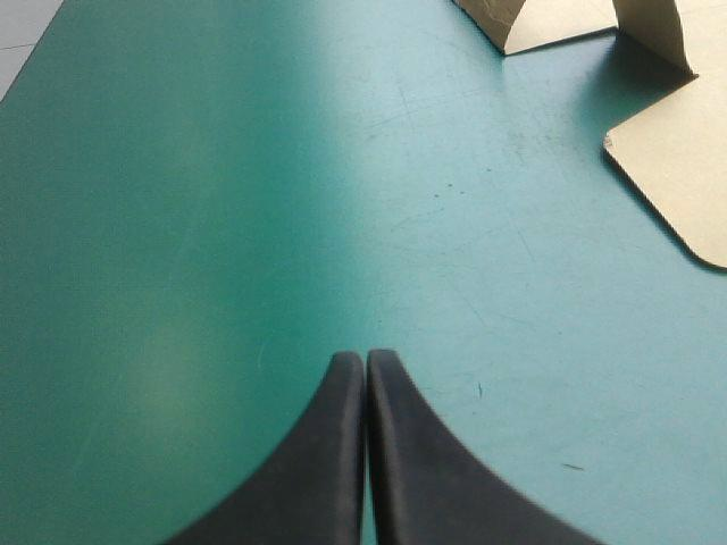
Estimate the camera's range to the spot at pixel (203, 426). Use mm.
277 millimetres
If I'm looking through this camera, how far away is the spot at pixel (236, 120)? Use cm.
45 centimetres
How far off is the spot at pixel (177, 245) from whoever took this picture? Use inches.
14 inches
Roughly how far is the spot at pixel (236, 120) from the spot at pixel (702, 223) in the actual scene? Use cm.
33 centimetres
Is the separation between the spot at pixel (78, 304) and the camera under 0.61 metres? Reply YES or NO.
YES
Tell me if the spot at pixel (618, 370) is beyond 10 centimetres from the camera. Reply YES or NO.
YES
